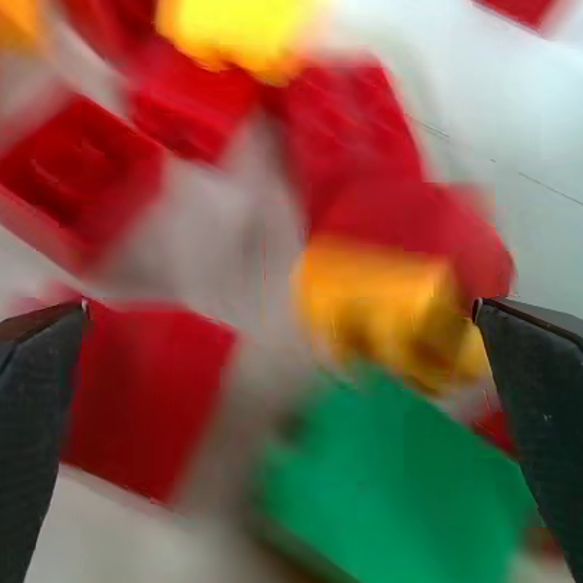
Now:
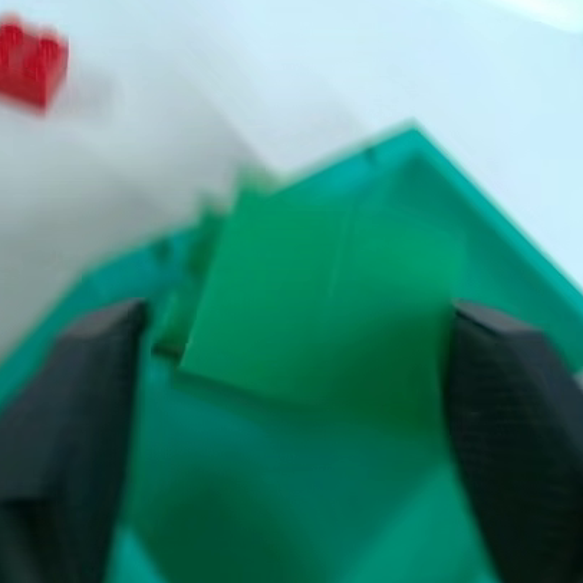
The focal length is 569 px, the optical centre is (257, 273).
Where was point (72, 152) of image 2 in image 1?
[571, 81]
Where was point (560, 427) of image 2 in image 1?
on the gripper
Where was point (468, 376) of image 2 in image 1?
on the gripper
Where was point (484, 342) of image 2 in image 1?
on the gripper
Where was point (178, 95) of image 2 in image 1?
out of view
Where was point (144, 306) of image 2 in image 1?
on the gripper
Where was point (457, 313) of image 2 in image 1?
on the gripper
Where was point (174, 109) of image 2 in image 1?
out of view
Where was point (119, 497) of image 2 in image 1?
on the gripper
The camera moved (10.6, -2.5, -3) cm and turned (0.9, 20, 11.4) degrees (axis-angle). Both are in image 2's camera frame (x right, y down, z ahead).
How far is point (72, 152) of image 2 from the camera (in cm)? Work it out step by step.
Match in image 1: (571, 81)
Lens distortion: small
With the camera's turn undone = (571, 81) rotated by (-0.9, -20, -11.4) degrees = (309, 77)
Disparity in x = 309 - 72 = 237 px
Pixels from centre = 309 - 257 = 52 px
Depth = (focal length * move right - pixels from centre * move ahead) / disparity = (569 * 10.6 - 52 * (-3)) / 237 = (6031.4 - (-156)) / 237 = 6187.4 / 237 = 26.1 cm
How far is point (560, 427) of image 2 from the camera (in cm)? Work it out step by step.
Match in image 1: it moves with the camera, so can't triangulate
Depth by eye: about 6.3 cm
